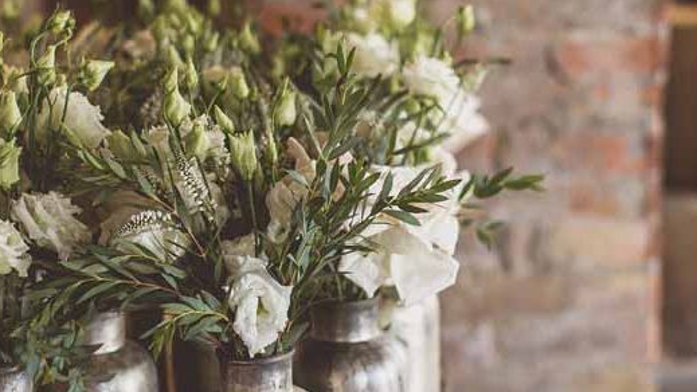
(1) Find the depth of the metal bottle neck at (257, 379).
A: 7.3 feet B: 4.5 feet
Solution: B
(2) So how far away from us is the spot at pixel (38, 89) in this picture?
A: 1.1 feet B: 2.2 feet C: 0.5 feet D: 4.5 feet
Solution: D
(3) Check whether the distance from the camera to the spot at pixel (27, 172) exceeds 10 feet.
A: Yes B: No
Solution: B
(4) How far do you reckon the spot at pixel (27, 172) is from the metal bottle neck at (257, 379)?
A: 0.7 feet B: 1.1 feet C: 0.5 feet
Solution: A
(5) How far off is the spot at pixel (250, 300) from whoever took this picture?
A: 8.7 feet B: 4.4 feet
Solution: B
(6) What is the distance between the camera and the spot at pixel (324, 172)?
A: 10.0 feet B: 6.6 feet C: 4.4 feet D: 15.0 feet
Solution: C
